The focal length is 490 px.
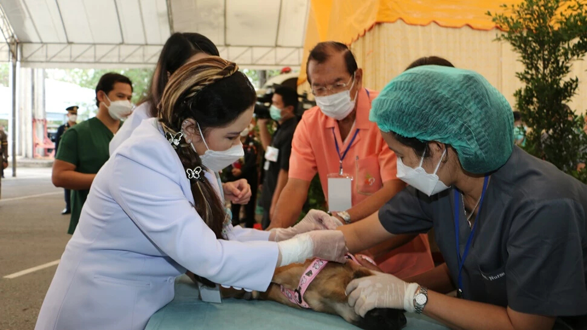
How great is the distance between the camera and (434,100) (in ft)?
4.34

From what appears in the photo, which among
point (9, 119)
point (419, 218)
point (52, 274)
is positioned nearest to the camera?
point (419, 218)

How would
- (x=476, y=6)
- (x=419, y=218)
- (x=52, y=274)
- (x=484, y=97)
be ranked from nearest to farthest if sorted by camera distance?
(x=484, y=97) < (x=419, y=218) < (x=52, y=274) < (x=476, y=6)

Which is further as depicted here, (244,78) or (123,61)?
(123,61)

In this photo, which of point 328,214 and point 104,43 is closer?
point 328,214

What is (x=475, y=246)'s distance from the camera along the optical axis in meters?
1.49

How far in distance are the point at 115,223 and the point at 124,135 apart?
3.34 ft

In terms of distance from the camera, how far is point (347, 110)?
262cm

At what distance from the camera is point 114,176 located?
133 cm

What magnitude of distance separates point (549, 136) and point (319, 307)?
6.72ft

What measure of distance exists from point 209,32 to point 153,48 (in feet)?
4.35

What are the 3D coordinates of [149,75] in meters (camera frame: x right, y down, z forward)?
(-0.79, -0.49, 2.67)

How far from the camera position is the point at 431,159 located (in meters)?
1.48

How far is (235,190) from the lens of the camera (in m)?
2.18

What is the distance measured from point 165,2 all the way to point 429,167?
32.1 feet

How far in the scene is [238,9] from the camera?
10.5 meters

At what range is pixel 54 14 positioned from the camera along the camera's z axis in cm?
737

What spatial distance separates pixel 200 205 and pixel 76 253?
37 cm

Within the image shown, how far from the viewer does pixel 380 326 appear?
1.44m

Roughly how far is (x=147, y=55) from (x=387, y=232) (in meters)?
10.1

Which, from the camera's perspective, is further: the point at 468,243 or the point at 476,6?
the point at 476,6

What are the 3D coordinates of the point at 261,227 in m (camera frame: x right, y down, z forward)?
(-0.33, 0.65, 5.04)

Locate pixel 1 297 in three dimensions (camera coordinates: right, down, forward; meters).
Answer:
(-1.95, 0.89, 3.26)
